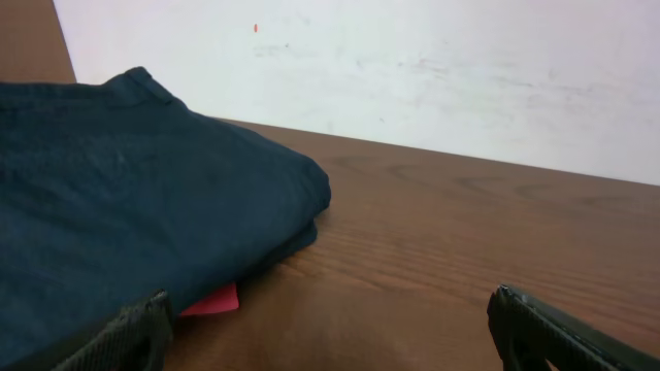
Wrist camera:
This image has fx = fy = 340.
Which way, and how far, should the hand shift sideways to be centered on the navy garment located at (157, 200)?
Relative to the jaws, the side-to-side position of the navy garment located at (157, 200) is 11.0 cm to the left.
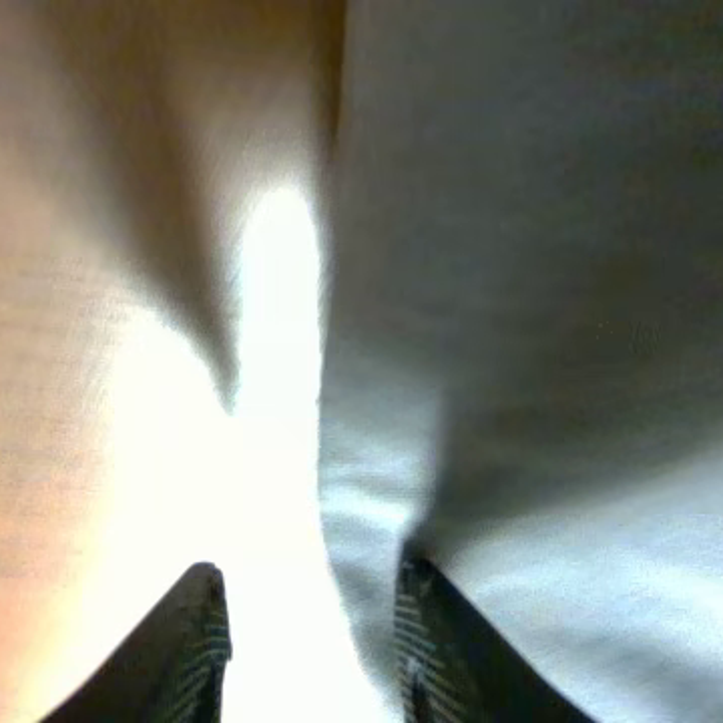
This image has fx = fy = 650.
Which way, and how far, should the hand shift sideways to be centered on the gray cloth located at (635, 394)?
Relative to the jaws, the side-to-side position of the gray cloth located at (635, 394) is 5.0 cm to the right.
